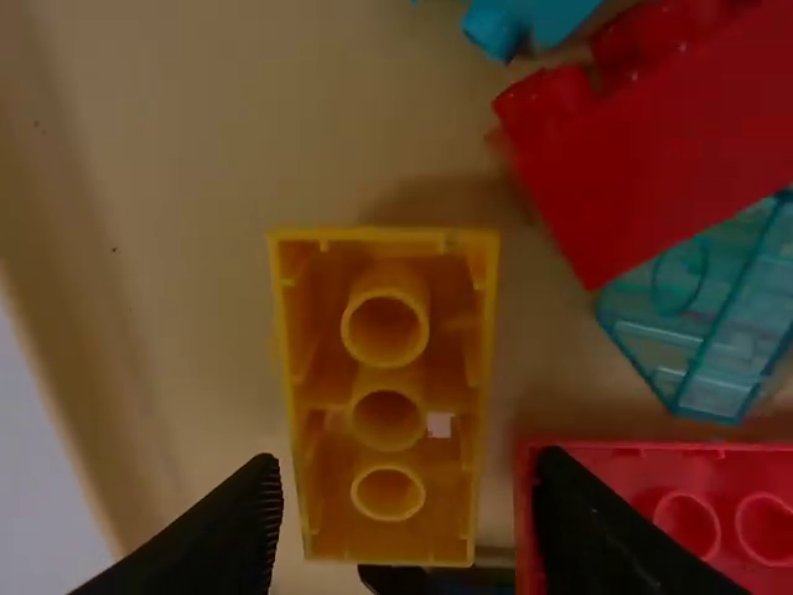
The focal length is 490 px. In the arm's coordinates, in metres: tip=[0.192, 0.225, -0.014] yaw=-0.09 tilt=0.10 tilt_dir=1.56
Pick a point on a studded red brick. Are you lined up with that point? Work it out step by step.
Studded red brick: at (657, 136)
Where the gripper would land: (409, 477)
Error right in the image ~ 0.031 m
Error up in the image ~ 0.064 m
Image right, in the arm's axes = (cos(yaw), sin(yaw)) = (cos(-0.09), sin(-0.09)) = (0.996, -0.090)
Image up, in the arm's axes = (-sin(yaw), cos(yaw)) = (0.090, 0.996)
Move = error right * image right + error up * image up = 0.031 * (0.996, -0.090) + 0.064 * (0.090, 0.996) = (0.037, 0.061) m
New position = tip + move = (0.192, 0.225) + (0.037, 0.061) = (0.229, 0.286) m
Length of the move = sqrt(0.037**2 + 0.061**2) = 0.071 m
Lined up (within 0.02 m)? 0.071 >= 0.02, so no
